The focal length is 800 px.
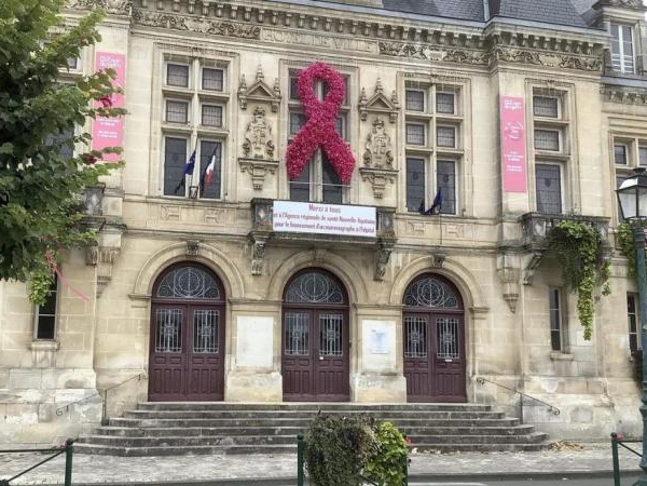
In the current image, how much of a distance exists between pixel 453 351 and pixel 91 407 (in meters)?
8.37

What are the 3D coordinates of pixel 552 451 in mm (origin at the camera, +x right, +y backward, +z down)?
(4750, -16590, 4326)

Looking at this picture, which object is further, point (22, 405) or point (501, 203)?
point (501, 203)

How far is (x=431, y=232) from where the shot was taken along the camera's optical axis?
746 inches

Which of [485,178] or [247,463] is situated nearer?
[247,463]

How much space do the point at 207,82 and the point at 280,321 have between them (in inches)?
226

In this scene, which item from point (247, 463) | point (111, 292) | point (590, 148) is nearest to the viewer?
point (247, 463)

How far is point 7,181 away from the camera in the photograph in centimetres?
711

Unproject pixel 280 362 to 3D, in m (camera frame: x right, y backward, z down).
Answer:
(-0.95, -17.69, 2.65)

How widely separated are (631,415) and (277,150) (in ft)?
34.5

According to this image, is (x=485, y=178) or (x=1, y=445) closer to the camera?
(x=1, y=445)

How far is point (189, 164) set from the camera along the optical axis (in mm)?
17231

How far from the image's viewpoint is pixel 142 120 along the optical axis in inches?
690

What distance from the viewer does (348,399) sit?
59.0 ft

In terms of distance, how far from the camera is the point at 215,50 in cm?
1824

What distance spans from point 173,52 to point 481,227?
831 cm

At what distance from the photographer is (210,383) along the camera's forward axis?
17.3 metres

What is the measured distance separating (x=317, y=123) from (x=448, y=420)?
7.23 m

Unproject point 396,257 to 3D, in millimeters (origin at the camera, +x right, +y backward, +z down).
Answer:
(1691, -18553, 338)

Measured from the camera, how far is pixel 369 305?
1819 cm

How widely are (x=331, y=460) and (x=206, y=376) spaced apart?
31.5 feet

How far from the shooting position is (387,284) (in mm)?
18441

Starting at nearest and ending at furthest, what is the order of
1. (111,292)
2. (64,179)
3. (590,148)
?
(64,179) → (111,292) → (590,148)
